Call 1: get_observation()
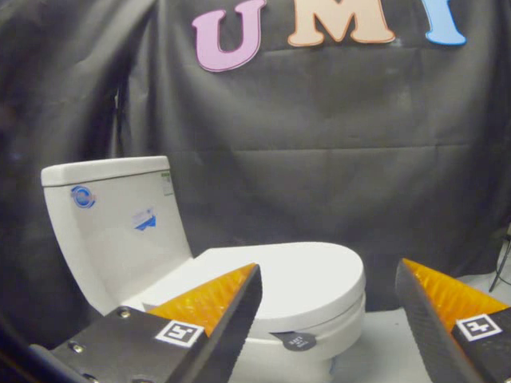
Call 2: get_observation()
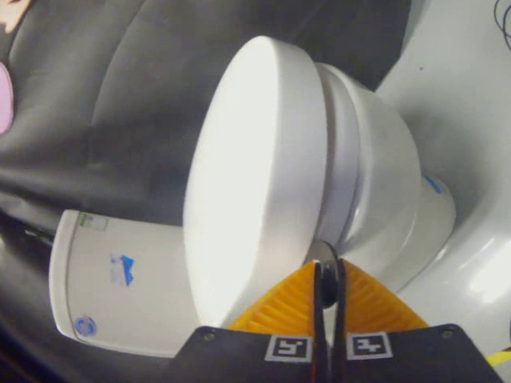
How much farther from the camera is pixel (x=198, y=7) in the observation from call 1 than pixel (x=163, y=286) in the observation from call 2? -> 13.7 inches
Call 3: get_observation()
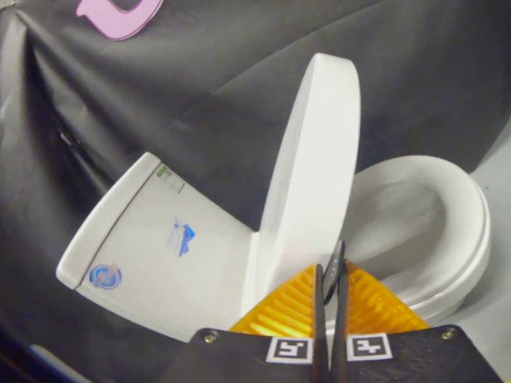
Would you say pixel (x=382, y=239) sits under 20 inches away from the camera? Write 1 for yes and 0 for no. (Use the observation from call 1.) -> 0
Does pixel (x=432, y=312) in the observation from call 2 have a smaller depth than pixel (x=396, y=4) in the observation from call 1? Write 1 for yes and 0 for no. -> 1
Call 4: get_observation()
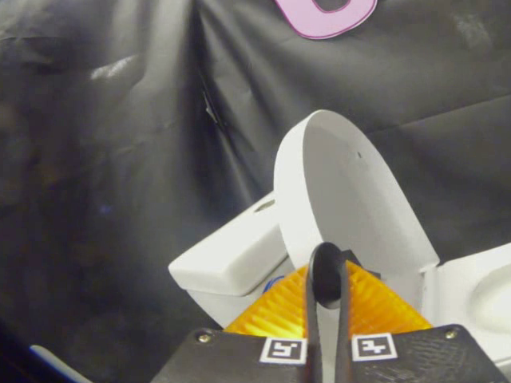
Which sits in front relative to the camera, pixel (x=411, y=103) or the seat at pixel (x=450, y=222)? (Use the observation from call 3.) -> the seat at pixel (x=450, y=222)
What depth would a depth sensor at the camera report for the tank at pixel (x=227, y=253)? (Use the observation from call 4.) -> 8.3 inches
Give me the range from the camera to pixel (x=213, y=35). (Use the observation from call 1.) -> 32.1 inches
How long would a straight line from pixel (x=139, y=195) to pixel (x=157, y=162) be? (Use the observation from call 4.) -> 3.7 inches
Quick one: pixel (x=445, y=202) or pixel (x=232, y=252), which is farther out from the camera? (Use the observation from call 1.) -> pixel (x=445, y=202)
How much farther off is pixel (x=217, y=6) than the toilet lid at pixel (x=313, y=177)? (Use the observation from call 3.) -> 14.2 inches
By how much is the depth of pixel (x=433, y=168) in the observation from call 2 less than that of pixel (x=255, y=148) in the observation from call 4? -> 6.7 inches
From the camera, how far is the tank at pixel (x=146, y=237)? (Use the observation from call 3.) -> 16.0 inches
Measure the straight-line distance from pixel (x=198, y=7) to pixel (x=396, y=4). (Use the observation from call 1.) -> 30.6 inches
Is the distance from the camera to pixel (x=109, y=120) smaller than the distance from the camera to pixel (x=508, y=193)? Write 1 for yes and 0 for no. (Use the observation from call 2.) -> 0
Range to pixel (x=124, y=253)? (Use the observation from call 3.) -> 13.9 inches
